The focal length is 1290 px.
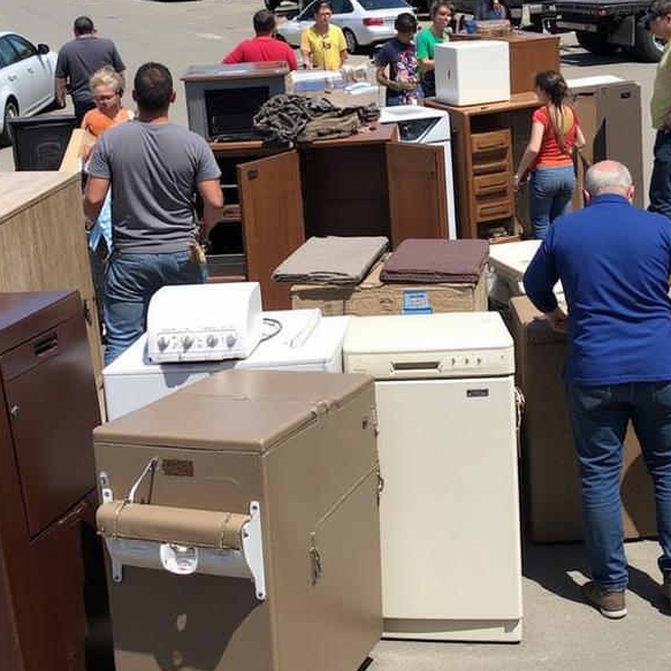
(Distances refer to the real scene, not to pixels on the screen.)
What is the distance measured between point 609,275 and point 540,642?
4.80 ft

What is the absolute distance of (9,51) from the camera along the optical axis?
61.5ft

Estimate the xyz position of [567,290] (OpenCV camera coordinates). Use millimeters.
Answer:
(904, -174, 4974)

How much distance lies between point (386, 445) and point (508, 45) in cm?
574

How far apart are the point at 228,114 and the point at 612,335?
447 centimetres

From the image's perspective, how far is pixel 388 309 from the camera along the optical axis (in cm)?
585

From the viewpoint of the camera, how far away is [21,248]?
6.60 m

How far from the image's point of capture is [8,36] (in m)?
19.1

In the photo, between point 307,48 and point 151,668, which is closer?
point 151,668

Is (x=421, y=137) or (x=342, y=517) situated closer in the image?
(x=342, y=517)

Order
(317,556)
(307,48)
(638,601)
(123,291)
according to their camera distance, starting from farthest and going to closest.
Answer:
(307,48) → (123,291) → (638,601) → (317,556)

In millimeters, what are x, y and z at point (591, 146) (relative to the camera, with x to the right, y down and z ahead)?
(2147, -1584, 10681)

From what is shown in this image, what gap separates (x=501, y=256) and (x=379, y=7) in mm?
20282

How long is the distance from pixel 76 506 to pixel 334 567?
0.92 metres

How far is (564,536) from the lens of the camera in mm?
5832

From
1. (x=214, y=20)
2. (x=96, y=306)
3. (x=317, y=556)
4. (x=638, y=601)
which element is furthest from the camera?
(x=214, y=20)

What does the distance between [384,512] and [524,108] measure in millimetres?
5305

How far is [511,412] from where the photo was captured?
486 centimetres

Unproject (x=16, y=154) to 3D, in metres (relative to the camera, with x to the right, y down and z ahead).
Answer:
(-2.57, -1.46, 10.39)

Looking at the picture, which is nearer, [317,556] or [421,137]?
[317,556]

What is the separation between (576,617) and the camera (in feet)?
17.2

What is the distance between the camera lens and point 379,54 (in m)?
12.5

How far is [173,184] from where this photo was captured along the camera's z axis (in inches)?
254
